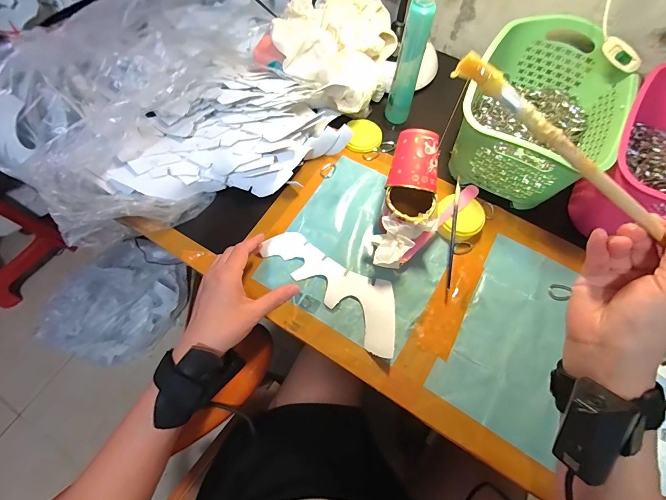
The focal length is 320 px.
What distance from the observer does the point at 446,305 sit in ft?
1.419

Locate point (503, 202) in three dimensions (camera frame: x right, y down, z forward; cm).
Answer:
(26.2, -7.3, 49.8)

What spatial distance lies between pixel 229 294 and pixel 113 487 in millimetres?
193

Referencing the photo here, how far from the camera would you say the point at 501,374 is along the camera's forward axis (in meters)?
0.395

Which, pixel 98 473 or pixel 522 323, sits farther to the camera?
pixel 522 323

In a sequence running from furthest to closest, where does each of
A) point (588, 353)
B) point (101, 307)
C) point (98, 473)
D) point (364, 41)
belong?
1. point (101, 307)
2. point (364, 41)
3. point (98, 473)
4. point (588, 353)

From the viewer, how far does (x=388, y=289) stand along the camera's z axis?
1.419 ft

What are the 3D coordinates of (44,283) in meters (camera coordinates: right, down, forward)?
(-1.131, 0.131, 1.267)

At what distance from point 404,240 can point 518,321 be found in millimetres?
186

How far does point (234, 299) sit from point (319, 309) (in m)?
0.123

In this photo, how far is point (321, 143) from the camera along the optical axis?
0.494 metres

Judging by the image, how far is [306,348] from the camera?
0.587m

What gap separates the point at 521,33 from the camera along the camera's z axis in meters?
0.492

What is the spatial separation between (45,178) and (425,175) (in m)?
0.451

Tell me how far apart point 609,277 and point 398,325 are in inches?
8.75

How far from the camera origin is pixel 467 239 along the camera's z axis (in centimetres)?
46.7

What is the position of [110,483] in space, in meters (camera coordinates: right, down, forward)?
(-0.199, 0.209, 0.289)

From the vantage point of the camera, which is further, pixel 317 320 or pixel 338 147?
pixel 338 147

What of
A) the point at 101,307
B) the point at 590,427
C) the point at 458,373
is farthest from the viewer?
the point at 101,307

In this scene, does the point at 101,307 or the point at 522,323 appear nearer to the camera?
the point at 522,323

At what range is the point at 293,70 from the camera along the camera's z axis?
0.477 metres

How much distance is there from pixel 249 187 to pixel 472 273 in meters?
0.341

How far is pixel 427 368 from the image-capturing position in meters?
0.402
